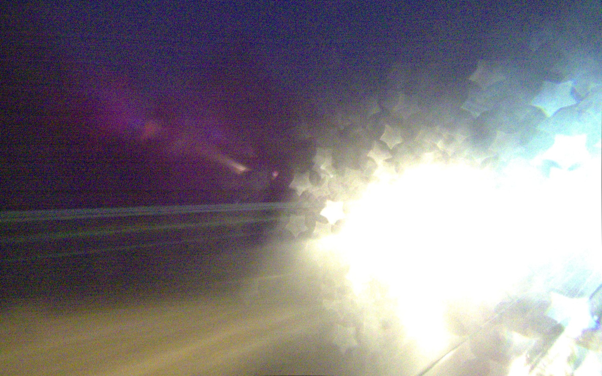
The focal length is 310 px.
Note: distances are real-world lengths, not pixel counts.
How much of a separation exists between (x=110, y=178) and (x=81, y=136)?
248 centimetres

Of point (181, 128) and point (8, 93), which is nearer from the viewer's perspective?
point (8, 93)

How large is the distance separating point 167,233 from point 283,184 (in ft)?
48.8

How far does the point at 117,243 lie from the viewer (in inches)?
312

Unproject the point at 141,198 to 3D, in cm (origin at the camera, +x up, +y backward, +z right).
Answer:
(-72, -1635, -817)

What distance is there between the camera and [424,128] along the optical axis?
41.3 m

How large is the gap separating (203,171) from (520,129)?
6263 centimetres

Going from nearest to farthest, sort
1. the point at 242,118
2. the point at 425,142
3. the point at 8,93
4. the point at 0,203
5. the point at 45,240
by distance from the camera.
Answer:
1. the point at 45,240
2. the point at 0,203
3. the point at 8,93
4. the point at 242,118
5. the point at 425,142

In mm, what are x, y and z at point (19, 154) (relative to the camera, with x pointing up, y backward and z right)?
(1433, -15697, -13966)

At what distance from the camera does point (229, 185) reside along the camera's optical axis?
20.5m

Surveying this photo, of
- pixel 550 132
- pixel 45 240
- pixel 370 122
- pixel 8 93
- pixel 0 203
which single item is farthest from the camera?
pixel 550 132

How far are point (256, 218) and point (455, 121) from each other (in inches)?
1455

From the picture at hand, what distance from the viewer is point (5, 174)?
15.5 meters

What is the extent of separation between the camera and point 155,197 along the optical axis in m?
18.1

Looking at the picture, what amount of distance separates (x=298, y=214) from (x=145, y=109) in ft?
33.9

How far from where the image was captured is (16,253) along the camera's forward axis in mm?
6640

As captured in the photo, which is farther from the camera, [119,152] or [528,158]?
[528,158]

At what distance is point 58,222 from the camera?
36.4ft

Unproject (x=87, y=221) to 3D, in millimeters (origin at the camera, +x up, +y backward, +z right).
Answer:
(-1310, -11358, -7636)

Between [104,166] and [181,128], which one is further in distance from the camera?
[181,128]

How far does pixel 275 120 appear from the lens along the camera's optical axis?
19386mm

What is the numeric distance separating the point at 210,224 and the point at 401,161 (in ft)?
89.9

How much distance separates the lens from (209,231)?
10287mm
